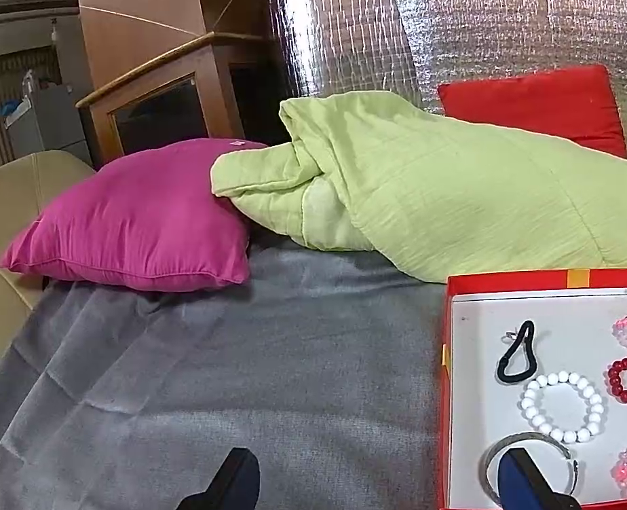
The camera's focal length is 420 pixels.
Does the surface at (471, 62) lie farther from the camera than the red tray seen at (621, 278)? yes
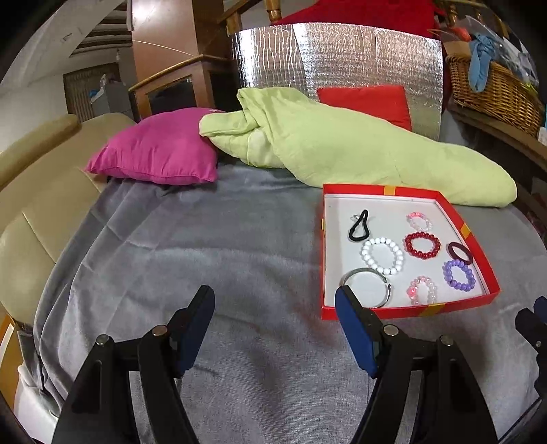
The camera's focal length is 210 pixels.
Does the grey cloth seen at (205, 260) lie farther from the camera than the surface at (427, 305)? yes
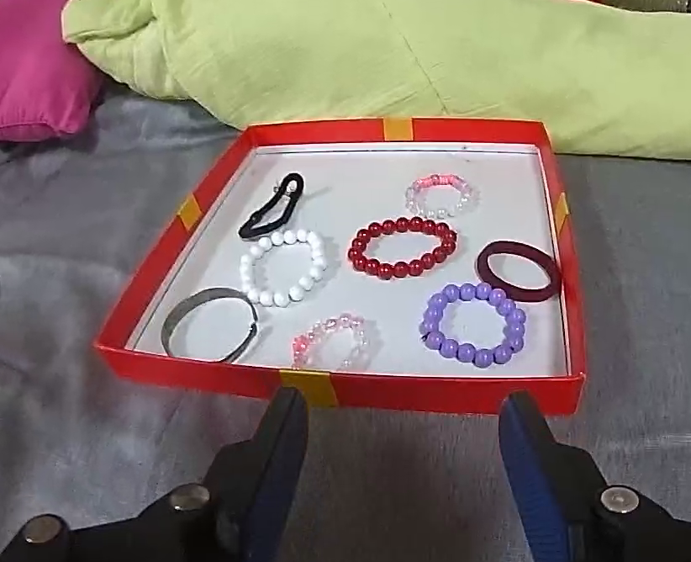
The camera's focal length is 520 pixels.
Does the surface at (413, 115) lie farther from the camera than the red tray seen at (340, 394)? yes
